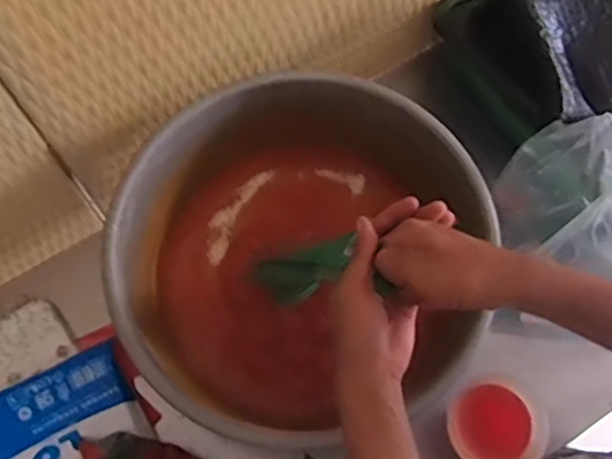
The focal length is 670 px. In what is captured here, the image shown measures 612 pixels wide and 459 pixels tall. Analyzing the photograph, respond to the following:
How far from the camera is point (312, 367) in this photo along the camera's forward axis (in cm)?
70.1

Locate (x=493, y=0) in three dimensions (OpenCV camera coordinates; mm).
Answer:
(214, -262, 763)

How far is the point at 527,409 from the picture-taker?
65.7cm

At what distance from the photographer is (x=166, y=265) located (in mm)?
723

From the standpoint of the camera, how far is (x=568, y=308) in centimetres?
47.4

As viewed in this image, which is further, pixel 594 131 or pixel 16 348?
pixel 16 348

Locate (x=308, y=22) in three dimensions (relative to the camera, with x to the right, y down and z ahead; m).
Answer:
(0.003, -0.228, 0.734)

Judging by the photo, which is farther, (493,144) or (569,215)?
(493,144)

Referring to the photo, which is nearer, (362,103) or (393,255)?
(393,255)

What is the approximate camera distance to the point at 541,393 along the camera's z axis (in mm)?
767

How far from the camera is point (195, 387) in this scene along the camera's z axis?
68.4 cm

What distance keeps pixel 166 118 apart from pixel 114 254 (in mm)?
185

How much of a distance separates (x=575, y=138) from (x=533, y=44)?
0.138m

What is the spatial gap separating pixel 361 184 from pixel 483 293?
12.04 inches

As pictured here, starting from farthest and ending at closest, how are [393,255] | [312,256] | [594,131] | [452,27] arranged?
[452,27] → [594,131] → [312,256] → [393,255]

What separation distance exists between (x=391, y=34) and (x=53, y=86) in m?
0.423

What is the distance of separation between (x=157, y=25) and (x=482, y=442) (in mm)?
502

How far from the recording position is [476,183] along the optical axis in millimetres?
664

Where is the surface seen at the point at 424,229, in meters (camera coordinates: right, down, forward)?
(0.089, 0.000, 0.501)

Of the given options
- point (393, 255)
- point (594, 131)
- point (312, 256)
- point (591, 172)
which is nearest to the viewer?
point (393, 255)

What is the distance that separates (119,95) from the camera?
0.685m

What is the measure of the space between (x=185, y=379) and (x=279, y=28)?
15.15 inches

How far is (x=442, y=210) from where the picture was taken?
0.537 m
